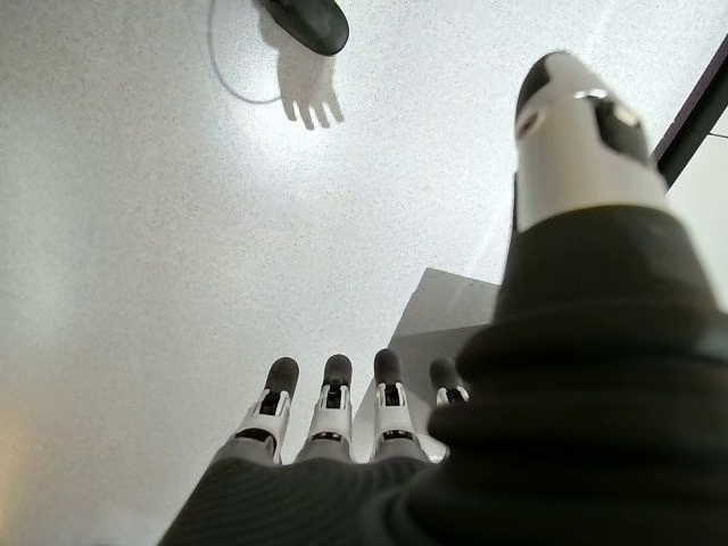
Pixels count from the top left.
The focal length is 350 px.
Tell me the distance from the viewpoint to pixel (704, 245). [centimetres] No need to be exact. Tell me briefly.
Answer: The camera sees pixel (704, 245) at a depth of 54 cm.
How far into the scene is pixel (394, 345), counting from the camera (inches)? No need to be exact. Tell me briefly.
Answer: Pixel (394, 345) has a depth from the camera of 29 in.
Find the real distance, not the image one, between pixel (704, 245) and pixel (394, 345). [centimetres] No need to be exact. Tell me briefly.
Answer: Taking depth into account, pixel (704, 245) and pixel (394, 345) are 53 cm apart.
